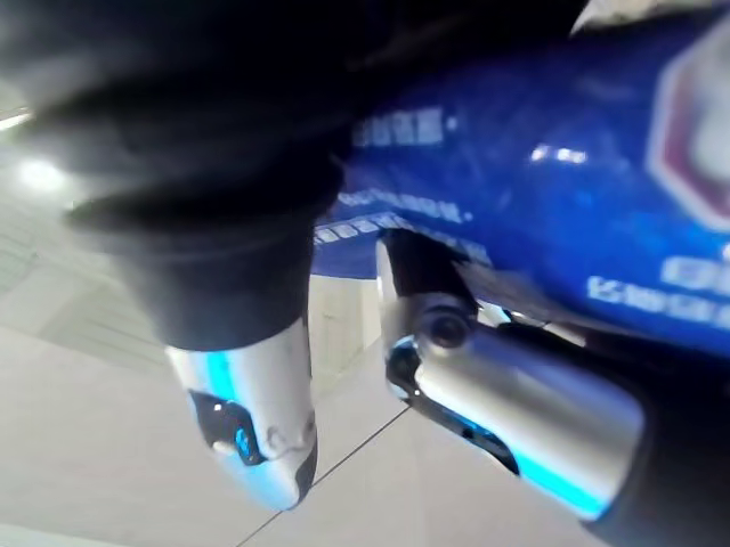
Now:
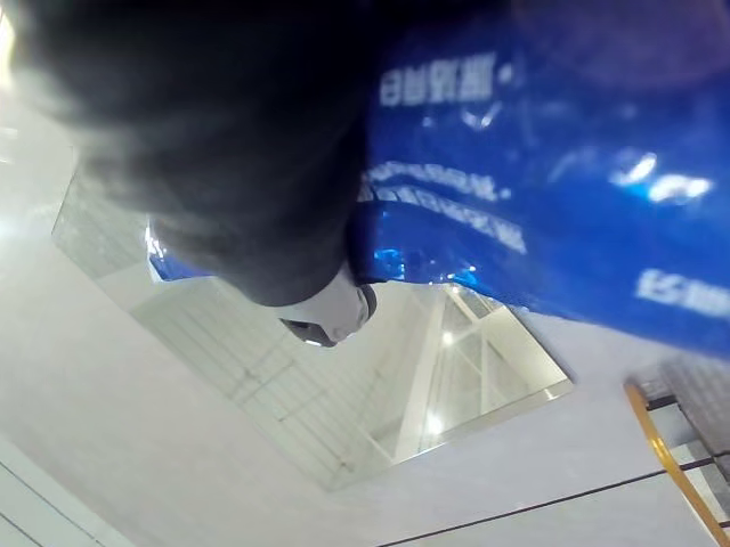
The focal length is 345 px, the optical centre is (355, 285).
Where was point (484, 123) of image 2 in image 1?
moved
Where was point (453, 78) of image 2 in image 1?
moved
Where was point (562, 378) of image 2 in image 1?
hidden
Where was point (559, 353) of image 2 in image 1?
hidden
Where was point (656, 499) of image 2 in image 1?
hidden
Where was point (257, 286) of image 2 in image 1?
moved
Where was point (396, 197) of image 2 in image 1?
moved
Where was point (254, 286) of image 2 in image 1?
moved
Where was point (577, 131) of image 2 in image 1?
moved
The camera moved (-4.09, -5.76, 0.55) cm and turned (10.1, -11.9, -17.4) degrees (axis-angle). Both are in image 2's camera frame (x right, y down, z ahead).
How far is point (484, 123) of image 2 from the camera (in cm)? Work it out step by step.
In image 1: it moved, so can't triangulate
Estimated depth ≈ 5.7 cm
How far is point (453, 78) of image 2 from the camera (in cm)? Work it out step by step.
In image 1: it moved, so can't triangulate
Estimated depth ≈ 5.7 cm
